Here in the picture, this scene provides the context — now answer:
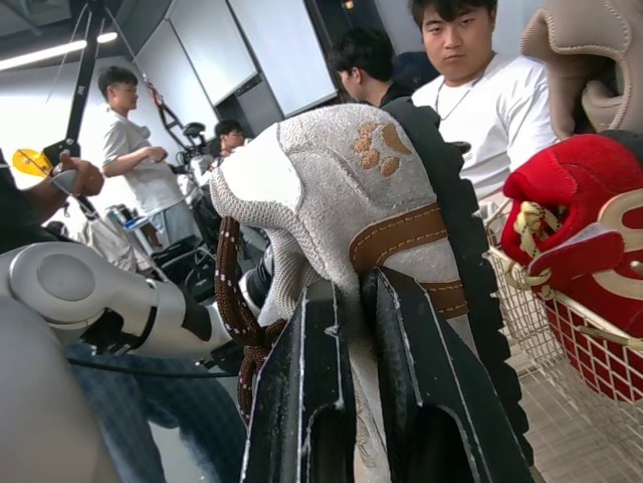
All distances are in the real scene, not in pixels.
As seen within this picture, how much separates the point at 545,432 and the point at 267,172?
338 mm

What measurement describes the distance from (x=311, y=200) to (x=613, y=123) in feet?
0.708

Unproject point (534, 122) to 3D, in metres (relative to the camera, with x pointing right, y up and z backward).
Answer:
(0.476, 0.274, -0.853)

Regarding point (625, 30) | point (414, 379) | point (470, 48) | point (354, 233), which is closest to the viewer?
point (414, 379)

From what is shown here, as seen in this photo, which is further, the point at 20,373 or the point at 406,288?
the point at 20,373

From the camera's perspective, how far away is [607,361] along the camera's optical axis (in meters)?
0.208

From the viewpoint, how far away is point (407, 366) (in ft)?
0.211

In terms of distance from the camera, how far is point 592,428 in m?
0.300

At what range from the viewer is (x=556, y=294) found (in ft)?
0.724

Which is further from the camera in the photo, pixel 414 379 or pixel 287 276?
pixel 287 276

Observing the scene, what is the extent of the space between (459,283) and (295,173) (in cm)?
5.4

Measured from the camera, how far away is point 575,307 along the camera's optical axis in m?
0.209

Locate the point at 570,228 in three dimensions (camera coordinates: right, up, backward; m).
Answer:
(0.130, 0.009, -0.200)

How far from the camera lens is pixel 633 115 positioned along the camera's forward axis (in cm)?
20.8

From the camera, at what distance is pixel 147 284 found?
353 mm

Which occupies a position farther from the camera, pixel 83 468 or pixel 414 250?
pixel 83 468

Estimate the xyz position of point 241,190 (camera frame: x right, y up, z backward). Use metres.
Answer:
(-0.019, 0.014, -0.099)

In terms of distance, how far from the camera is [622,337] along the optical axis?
0.188 m

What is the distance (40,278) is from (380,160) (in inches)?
10.82

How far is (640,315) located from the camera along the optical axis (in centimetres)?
19.8

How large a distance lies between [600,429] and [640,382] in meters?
0.126

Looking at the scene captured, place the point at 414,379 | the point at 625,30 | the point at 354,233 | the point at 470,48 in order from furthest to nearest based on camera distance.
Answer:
the point at 470,48 > the point at 625,30 > the point at 354,233 > the point at 414,379

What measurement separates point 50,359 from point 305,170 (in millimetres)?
262
